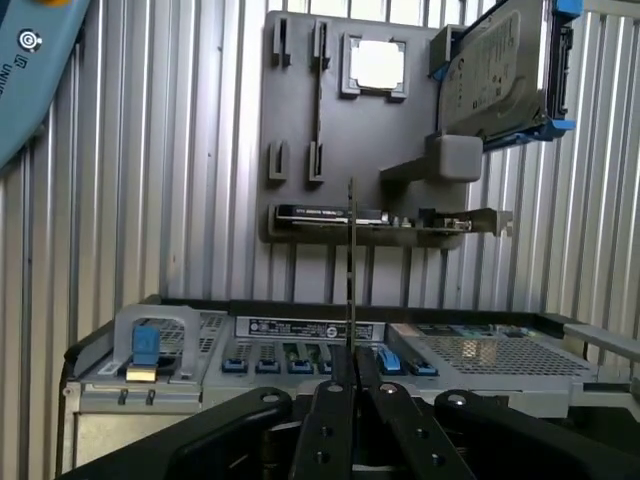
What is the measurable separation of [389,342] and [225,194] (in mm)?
209

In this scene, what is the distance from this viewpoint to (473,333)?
0.367 meters

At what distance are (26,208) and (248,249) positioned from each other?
20.2 centimetres

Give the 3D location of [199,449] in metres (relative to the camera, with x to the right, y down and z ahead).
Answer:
(-0.025, 0.044, 0.083)

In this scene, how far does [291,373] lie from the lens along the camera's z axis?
24.2 cm

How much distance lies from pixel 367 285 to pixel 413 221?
102 millimetres

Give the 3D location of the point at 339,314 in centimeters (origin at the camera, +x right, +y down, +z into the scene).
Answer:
(2.0, 6.7, 38.1)

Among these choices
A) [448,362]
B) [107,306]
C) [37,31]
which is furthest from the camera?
[107,306]

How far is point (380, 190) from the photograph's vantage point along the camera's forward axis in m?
0.388

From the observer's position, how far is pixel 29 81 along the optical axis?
311 millimetres

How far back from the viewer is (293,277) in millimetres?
389

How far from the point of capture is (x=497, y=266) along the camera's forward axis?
41.9 centimetres

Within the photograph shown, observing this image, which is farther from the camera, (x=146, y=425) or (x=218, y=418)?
(x=146, y=425)

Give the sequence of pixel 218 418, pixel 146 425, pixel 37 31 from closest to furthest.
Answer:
pixel 218 418, pixel 146 425, pixel 37 31

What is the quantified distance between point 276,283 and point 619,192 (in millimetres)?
390

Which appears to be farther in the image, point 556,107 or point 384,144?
point 384,144

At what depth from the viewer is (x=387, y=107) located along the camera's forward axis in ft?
1.260

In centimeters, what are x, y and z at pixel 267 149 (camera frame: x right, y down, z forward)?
(-4.9, -9.0, 37.4)

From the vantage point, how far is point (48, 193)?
0.353m

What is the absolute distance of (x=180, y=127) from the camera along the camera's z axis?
0.366 m

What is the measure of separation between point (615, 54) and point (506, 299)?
0.960 ft

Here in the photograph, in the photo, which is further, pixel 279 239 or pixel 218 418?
pixel 279 239

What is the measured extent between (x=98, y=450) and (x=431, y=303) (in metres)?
0.314
